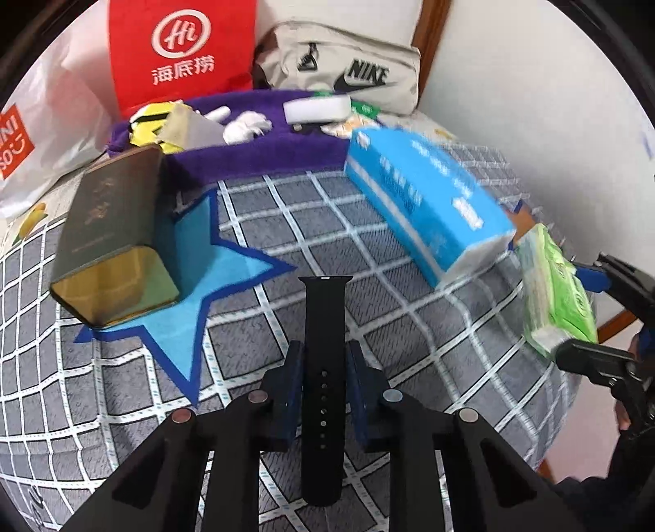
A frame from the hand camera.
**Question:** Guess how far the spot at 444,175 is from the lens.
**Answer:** approximately 6.8 inches

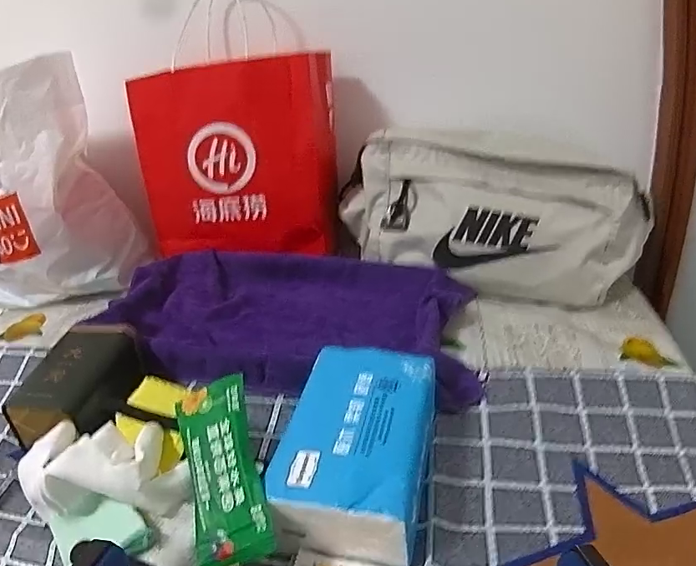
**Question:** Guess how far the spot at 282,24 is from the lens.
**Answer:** approximately 25.0 inches

